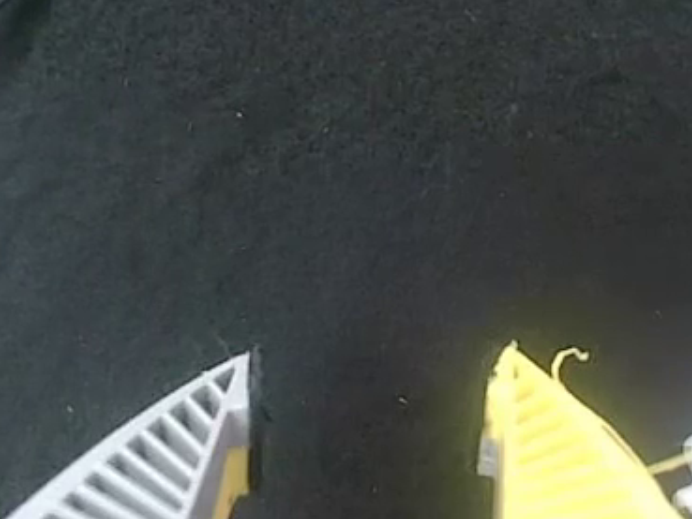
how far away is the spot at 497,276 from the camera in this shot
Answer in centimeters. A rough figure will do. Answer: 18 cm, roughly.
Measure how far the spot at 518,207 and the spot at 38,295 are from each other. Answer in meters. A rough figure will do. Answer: Straight line: 0.10 m.
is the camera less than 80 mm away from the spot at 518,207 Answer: no
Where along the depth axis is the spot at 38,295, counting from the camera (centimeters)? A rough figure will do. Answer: Depth: 17 cm.
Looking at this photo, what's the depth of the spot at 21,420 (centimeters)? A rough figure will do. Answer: Estimated at 16 cm.
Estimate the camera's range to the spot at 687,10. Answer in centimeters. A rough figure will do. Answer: About 22 cm.
